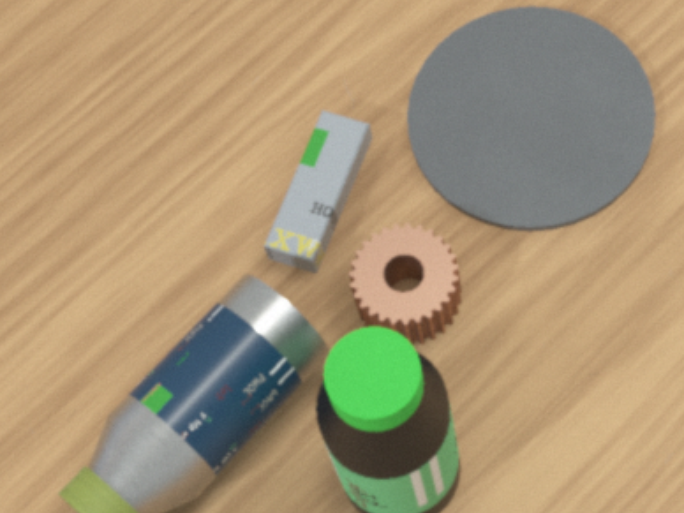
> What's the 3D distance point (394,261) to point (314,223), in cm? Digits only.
4
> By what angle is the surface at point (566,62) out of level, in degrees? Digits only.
0
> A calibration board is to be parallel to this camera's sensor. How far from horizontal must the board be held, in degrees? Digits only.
24
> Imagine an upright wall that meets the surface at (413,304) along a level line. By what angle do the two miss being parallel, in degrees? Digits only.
90
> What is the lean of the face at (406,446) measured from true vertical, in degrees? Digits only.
22
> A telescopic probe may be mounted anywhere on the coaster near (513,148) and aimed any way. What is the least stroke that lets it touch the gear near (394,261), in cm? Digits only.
2
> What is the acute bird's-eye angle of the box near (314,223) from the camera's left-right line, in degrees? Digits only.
69
